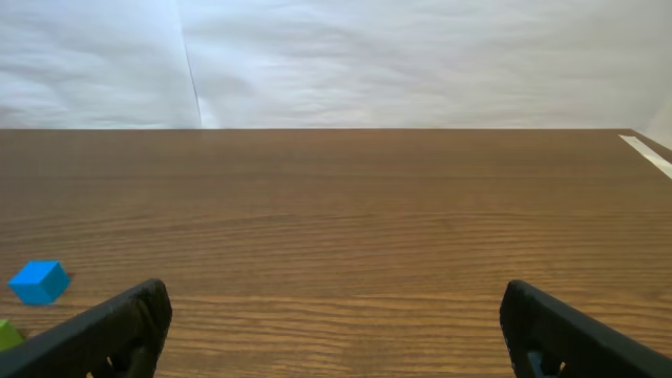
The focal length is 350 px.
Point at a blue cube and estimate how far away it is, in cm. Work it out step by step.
Location: (38, 284)
Edge pixels: (24, 266), (56, 298)
Apparent size = sqrt((56 - 24)**2 + (298 - 266)**2) = 45 px
Real size ~ 4.0 cm
Depth = focal length * real size / apparent size = 350 * 4.0 / 45 = 31.1 cm
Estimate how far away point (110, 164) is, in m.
0.522
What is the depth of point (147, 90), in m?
0.596
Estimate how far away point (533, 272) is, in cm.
33.6
